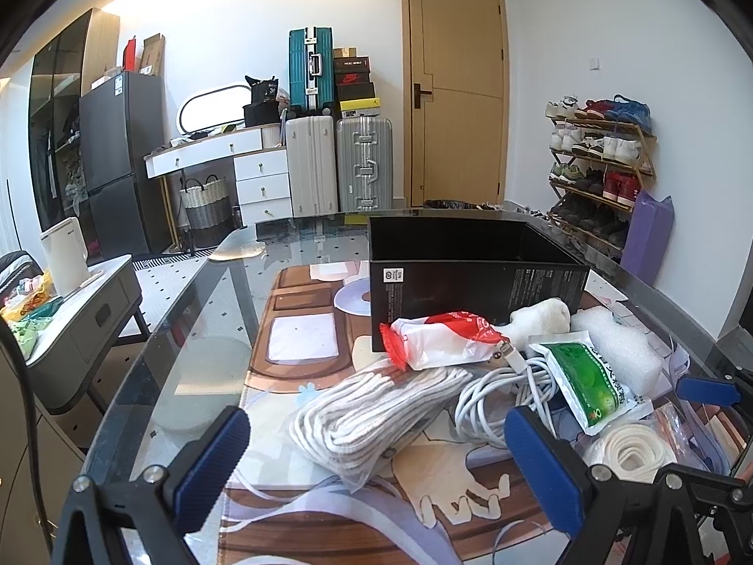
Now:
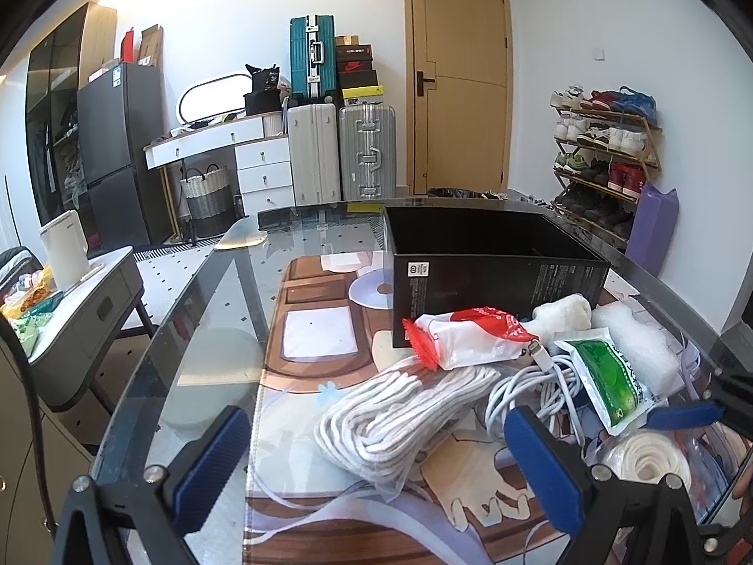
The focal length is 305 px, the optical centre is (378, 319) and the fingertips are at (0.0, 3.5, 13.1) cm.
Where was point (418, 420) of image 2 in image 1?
[384, 417]
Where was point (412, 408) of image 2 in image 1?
[380, 405]
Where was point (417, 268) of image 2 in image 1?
[392, 273]
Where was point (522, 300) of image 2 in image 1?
[500, 305]
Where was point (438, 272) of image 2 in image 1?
[414, 278]
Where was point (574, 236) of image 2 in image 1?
[564, 245]
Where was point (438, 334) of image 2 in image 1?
[408, 335]
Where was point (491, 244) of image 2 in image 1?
[473, 252]
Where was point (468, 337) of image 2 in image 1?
[438, 339]
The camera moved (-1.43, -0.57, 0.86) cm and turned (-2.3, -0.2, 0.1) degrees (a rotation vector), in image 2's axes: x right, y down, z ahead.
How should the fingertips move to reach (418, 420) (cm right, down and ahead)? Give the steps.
In image 1: (384, 417)
Lens distortion: small
With the camera's turn undone = (384, 417) rotated by (2.3, 0.2, -0.1) degrees = (385, 404)
Disparity in x = 385 - 418 = -33 px
Pixels from centre = 385 - 378 = 7 px
Depth = (focal length * move right - pixels from centre * move ahead) / disparity = (305 * (-1.43) - 7 * 0.86) / (-33) = (-436.15 - 6.02) / (-33) = -442.17 / (-33) = 13.4 cm
Right of the camera ≈ 1.8 cm
Down from the camera ≈ 4.6 cm
From the fingertips = (right, down, depth) - fingertips = (1.8, 4.6, 13.4) - (0.0, 3.5, 13.1) = (1.8, 1.1, 0.3) cm
Between the fingers? maybe
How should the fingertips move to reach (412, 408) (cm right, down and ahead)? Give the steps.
In image 1: (380, 405)
Lens distortion: small
With the camera's turn undone = (380, 405) rotated by (2.3, 0.2, -0.1) degrees = (381, 392)
Disparity in x = 381 - 412 = -31 px
Pixels from centre = 381 - 378 = 3 px
Depth = (focal length * move right - pixels from centre * move ahead) / disparity = (305 * (-1.43) - 3 * 0.86) / (-31) = (-436.15 - 2.58) / (-31) = -438.73 / (-31) = 14.2 cm
Right of the camera ≈ 1.7 cm
Down from the camera ≈ 4.3 cm
From the fingertips = (right, down, depth) - fingertips = (1.7, 4.3, 14.2) - (0.0, 3.5, 13.1) = (1.7, 0.8, 1.1) cm
Between the fingers? maybe
